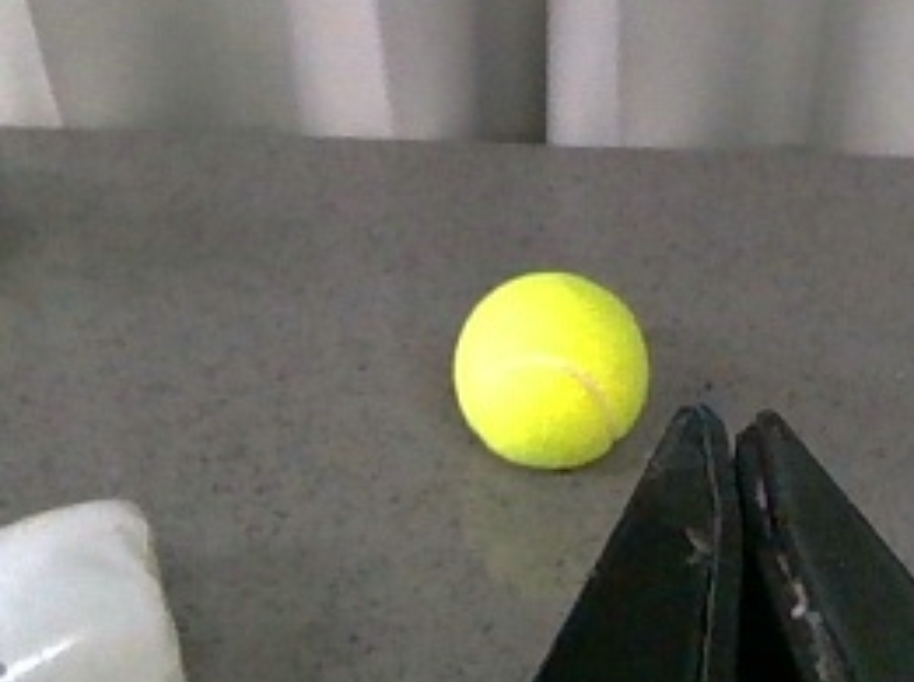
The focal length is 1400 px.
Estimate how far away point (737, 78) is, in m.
0.685
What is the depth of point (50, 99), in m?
0.687
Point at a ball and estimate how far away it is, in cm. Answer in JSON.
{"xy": [555, 365], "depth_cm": 45.9}
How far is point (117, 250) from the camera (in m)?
0.611
